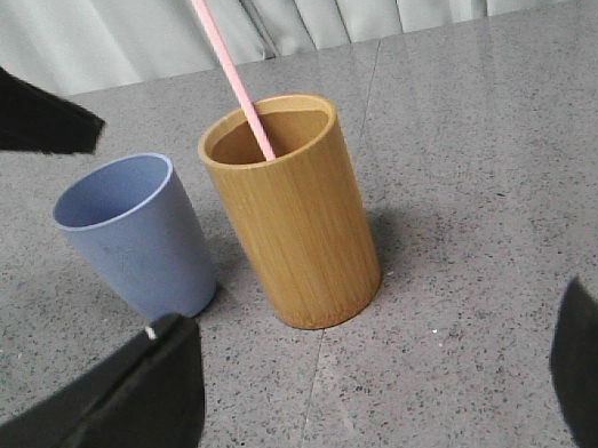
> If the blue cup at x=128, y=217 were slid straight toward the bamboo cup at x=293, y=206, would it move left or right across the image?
right
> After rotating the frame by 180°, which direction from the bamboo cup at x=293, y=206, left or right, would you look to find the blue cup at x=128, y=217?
right
